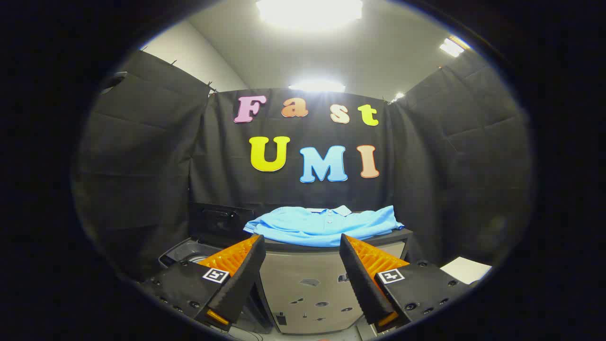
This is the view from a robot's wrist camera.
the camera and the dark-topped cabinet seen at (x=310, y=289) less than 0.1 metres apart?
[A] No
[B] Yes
A

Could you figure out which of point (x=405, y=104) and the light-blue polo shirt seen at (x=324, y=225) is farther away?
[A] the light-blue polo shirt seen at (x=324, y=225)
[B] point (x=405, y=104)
B

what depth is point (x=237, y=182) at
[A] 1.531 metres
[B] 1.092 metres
B

